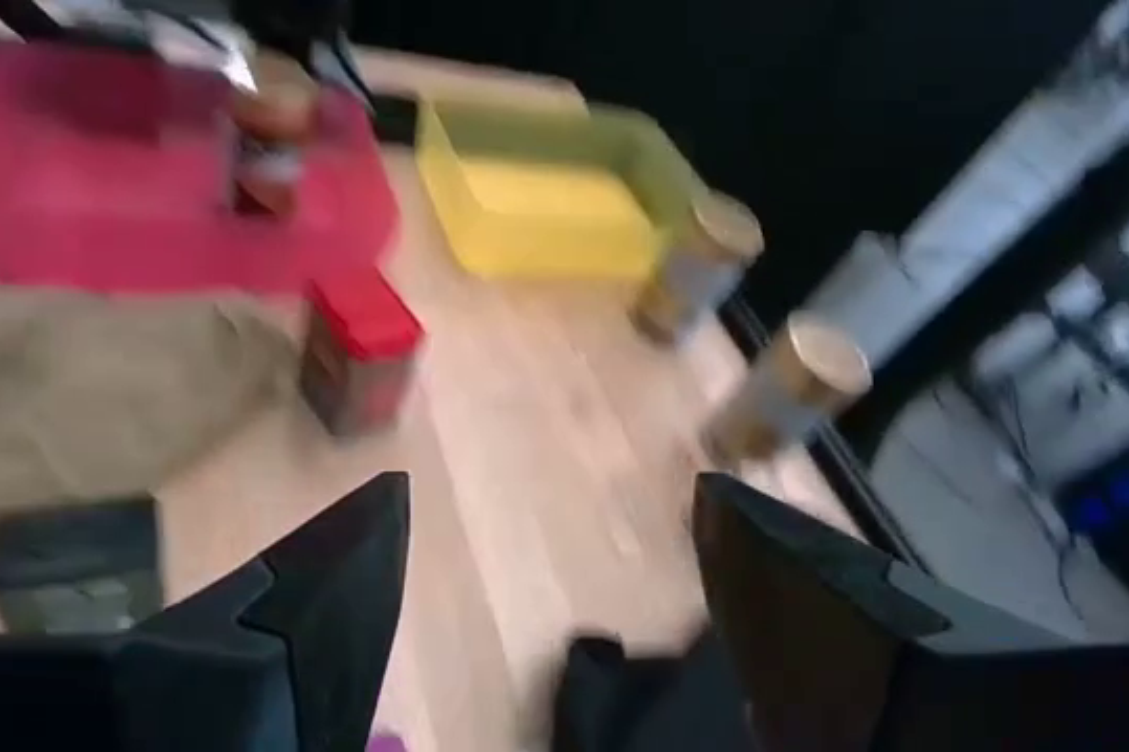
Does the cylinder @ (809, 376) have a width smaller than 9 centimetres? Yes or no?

yes

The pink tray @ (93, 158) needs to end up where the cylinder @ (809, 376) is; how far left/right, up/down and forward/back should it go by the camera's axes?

right 49.6 centimetres, then down 16.4 centimetres, then back 8.1 centimetres

